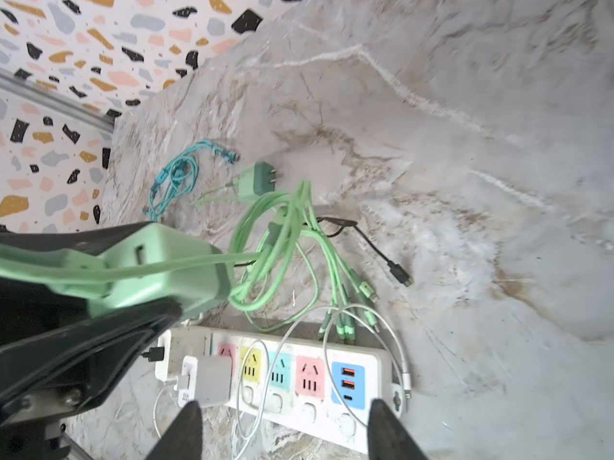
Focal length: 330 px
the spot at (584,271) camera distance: 0.246 m
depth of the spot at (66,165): 0.775 m
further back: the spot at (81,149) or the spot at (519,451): the spot at (81,149)
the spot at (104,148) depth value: 0.849 m
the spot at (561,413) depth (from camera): 0.239 m
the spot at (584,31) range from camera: 0.273 m
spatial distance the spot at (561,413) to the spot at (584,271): 0.095 m
